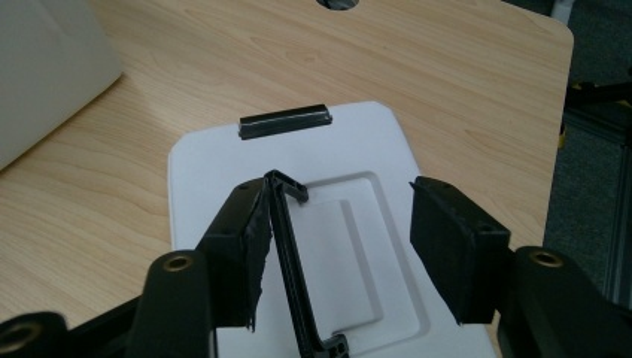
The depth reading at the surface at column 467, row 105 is 0.30 meters.
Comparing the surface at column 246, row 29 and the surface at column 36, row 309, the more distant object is the surface at column 246, row 29.
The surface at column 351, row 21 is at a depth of 0.33 meters.
